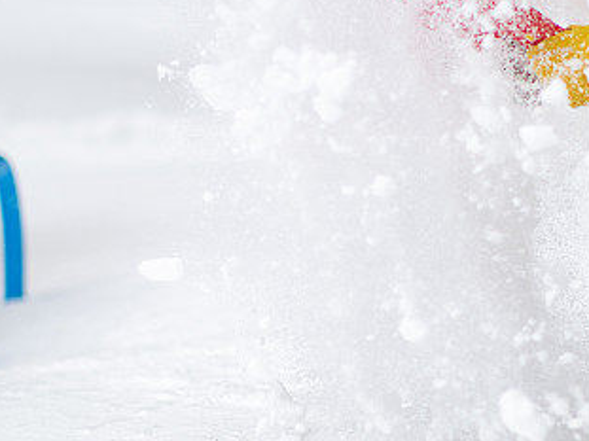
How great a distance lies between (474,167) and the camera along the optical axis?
77.1 inches

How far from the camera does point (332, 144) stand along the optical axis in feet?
6.61

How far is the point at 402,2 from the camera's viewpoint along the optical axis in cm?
197

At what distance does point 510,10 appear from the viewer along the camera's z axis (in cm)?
189

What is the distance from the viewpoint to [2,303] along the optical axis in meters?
4.40

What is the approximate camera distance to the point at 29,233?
5.73 meters

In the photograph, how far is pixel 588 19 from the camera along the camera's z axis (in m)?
1.96

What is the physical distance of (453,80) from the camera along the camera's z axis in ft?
6.39
